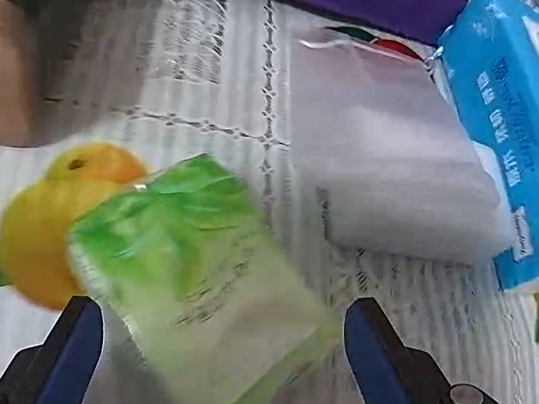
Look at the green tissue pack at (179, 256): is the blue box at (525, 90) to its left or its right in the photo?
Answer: right
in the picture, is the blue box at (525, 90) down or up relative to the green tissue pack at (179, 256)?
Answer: up
